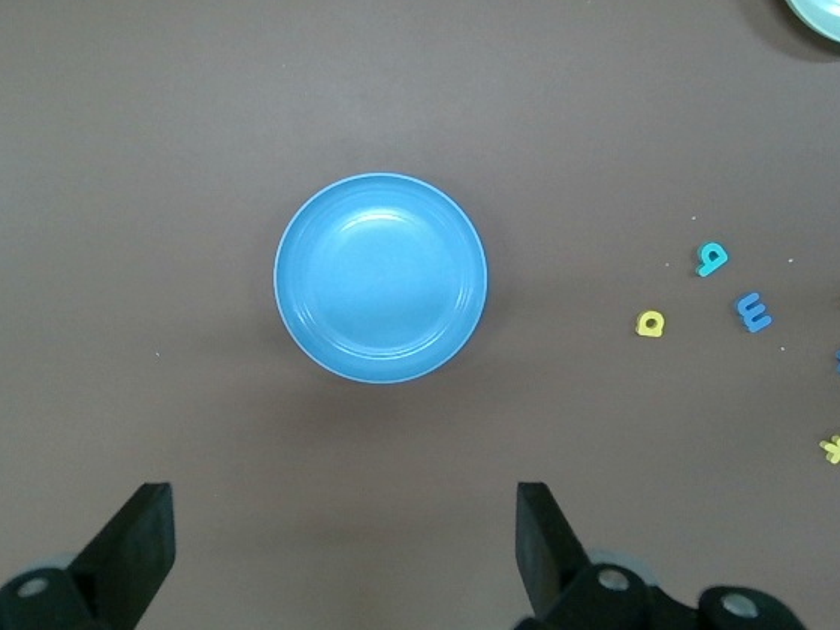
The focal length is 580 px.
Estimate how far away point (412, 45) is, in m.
0.534
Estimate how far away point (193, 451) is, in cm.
58.6
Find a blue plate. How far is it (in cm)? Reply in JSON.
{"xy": [379, 277], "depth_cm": 55.7}
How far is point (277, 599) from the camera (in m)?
0.610
